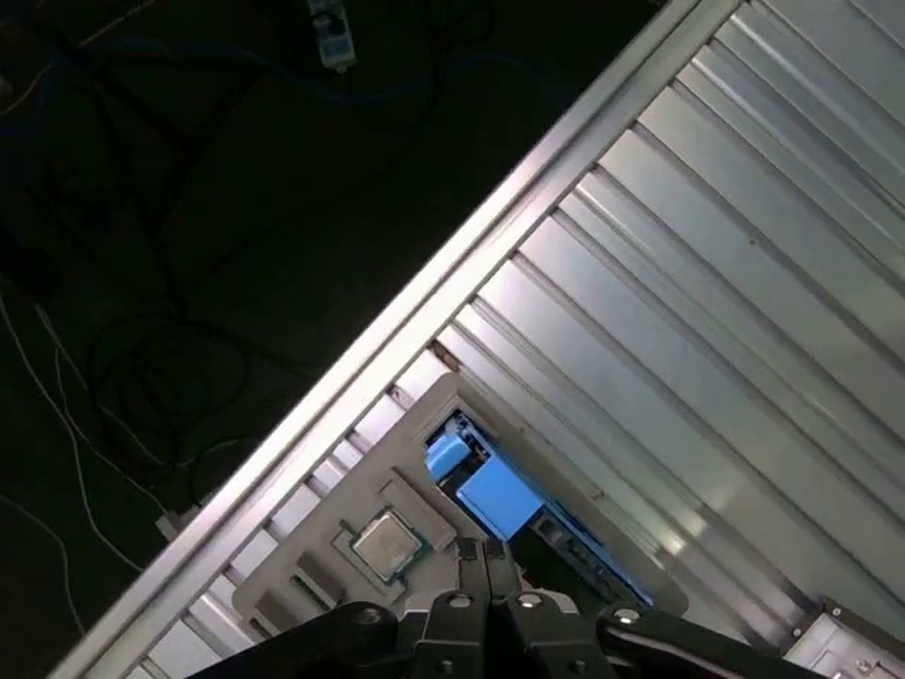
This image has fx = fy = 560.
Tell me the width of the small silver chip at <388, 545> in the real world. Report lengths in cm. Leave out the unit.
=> 3.4
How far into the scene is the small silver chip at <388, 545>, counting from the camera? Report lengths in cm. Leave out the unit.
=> 34.3
